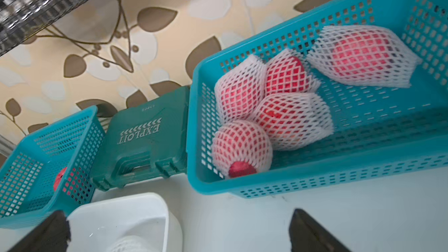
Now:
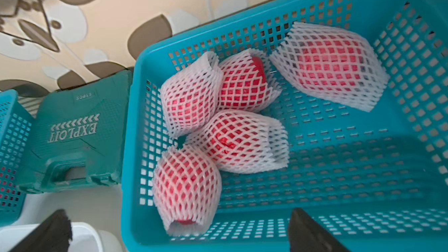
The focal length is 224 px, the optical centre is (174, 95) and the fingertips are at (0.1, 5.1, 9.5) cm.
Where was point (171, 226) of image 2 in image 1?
[230, 170]
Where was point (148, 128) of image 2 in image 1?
[205, 115]
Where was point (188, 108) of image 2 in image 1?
[238, 95]
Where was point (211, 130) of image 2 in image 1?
[259, 109]
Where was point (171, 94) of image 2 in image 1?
[224, 85]
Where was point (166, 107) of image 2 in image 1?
[220, 96]
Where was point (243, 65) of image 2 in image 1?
[283, 59]
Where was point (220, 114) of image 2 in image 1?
[267, 97]
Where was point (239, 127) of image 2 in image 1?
[283, 101]
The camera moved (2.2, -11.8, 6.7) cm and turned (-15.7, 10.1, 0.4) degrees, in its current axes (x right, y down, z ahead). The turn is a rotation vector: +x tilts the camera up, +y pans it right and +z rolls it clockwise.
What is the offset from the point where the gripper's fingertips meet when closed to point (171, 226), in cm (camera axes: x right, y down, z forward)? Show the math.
Same point in image 1: (230, 170)
Lens distortion: small
Without the rotation = (230, 170) rotated by (15.7, -10.1, -0.4) degrees = (188, 105)
Disparity in y = 105 - 226 = -121 px
Pixels from centre = 105 - 95 = 10 px
Depth = (focal length * move down - pixels from centre * move ahead) / disparity = (224 * (-11.8) - 10 * 6.7) / (-121) = (-2643.2 - 67) / (-121) = -2710.2 / (-121) = 22.4 cm
Right of the camera ≈ -0.3 cm
Down from the camera ≈ 12.2 cm
From the fingertips = (right, down, depth) - fingertips = (-0.3, 12.2, 22.4) - (0.1, 5.1, 9.5) = (-0.4, 7.1, 12.9) cm
Between the fingers? no
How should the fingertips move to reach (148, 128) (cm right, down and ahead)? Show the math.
Same point in image 1: (205, 115)
Lens distortion: small
Without the rotation = (205, 115) rotated by (15.7, -10.1, -0.4) degrees = (165, 53)
Disparity in y = 53 - 128 = -75 px
Pixels from centre = 53 - 95 = -42 px
Depth = (focal length * move down - pixels from centre * move ahead) / disparity = (224 * (-11.8) - (-42) * 6.7) / (-75) = (-2643.2 - (-281.4)) / (-75) = -2361.8 / (-75) = 31.5 cm
Right of the camera ≈ -3.6 cm
Down from the camera ≈ 4.3 cm
From the fingertips = (right, down, depth) - fingertips = (-3.6, 4.3, 31.5) - (0.1, 5.1, 9.5) = (-3.7, -0.8, 22.0) cm
Between the fingers? no
